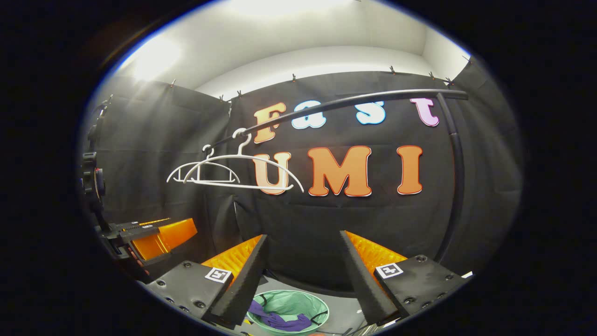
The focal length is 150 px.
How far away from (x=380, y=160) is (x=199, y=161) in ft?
4.171

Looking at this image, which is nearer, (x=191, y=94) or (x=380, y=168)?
(x=380, y=168)

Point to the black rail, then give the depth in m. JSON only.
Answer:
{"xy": [373, 97], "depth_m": 0.212}

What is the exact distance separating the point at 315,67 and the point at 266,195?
185.1 cm

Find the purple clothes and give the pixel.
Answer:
[280, 321]

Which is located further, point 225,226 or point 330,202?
point 225,226

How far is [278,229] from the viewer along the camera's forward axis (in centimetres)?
99.5

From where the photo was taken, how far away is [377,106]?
2.568ft

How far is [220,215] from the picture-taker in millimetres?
1039

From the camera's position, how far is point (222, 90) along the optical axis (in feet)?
6.502

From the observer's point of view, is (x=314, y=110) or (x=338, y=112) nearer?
(x=314, y=110)

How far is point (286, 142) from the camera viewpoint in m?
1.015

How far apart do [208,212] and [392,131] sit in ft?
4.617

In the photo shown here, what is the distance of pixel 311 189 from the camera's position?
0.913 metres

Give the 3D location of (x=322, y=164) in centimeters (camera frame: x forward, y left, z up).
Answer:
(89.8, -13.5, 4.4)

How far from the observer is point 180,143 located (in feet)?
2.798

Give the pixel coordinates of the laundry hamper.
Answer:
(313, 305)

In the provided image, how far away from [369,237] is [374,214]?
0.172 metres

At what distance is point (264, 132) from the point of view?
110.1 cm

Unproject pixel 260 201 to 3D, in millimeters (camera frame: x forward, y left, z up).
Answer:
(1072, 295, -258)
